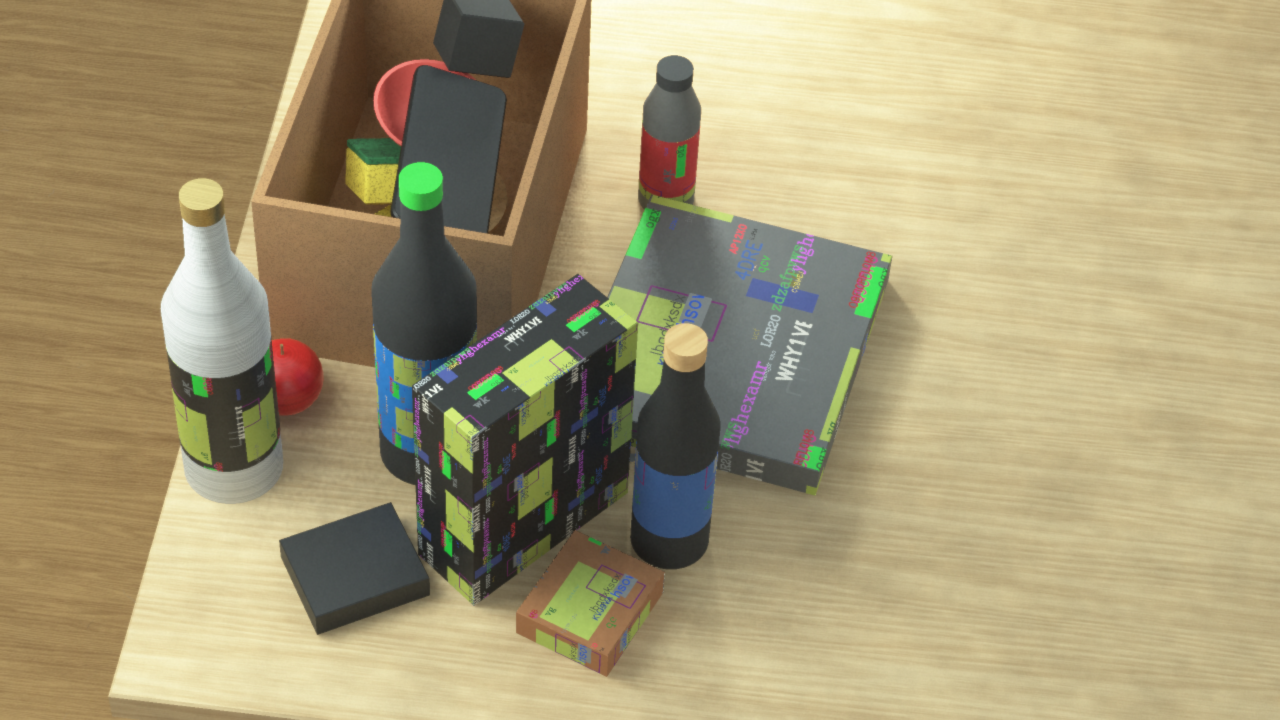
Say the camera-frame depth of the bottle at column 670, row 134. Approximately 2.17 meters.
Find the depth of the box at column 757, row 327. Approximately 2.13 meters.
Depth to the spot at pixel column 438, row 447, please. Approximately 1.88 meters.
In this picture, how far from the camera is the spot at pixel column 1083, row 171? Approximately 2.31 meters.
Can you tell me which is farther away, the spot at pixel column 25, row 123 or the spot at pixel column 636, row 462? The spot at pixel column 25, row 123.
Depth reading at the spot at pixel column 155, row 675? Approximately 1.94 meters.
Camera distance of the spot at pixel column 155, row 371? Approximately 3.02 meters.
